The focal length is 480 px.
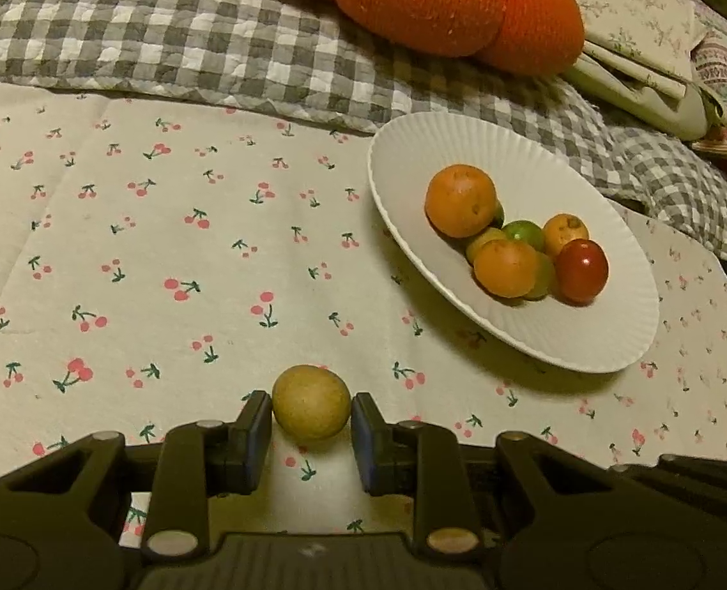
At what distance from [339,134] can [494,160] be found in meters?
0.117

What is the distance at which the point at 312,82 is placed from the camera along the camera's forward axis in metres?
0.311

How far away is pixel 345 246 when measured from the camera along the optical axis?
26.5 cm

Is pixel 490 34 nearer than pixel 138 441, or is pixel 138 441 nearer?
pixel 138 441

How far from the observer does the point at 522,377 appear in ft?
0.814

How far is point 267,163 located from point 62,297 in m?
0.148

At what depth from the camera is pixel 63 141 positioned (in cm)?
24.6

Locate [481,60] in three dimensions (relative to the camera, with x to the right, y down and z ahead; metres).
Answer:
(0.104, -0.195, 0.359)

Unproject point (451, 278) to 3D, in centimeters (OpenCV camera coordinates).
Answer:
(4.5, -0.8, 24.0)

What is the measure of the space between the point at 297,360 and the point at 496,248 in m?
0.119

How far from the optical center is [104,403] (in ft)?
0.550

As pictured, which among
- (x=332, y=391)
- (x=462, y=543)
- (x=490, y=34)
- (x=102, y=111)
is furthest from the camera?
(x=490, y=34)

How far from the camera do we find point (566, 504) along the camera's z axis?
69 millimetres

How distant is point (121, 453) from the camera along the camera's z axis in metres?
0.087

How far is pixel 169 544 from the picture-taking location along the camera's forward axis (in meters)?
0.058

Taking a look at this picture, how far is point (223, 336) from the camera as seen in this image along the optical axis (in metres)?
0.205

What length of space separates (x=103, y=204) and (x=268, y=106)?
136 mm

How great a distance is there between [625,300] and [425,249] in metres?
0.146

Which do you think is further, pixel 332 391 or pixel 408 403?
pixel 408 403

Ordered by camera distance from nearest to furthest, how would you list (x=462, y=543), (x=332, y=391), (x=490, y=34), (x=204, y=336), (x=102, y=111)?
(x=462, y=543) → (x=332, y=391) → (x=204, y=336) → (x=102, y=111) → (x=490, y=34)

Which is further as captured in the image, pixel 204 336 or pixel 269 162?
pixel 269 162

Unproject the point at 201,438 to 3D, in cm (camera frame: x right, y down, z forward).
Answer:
(-3.5, 3.1, 9.6)

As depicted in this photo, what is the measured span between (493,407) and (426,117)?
0.200 m
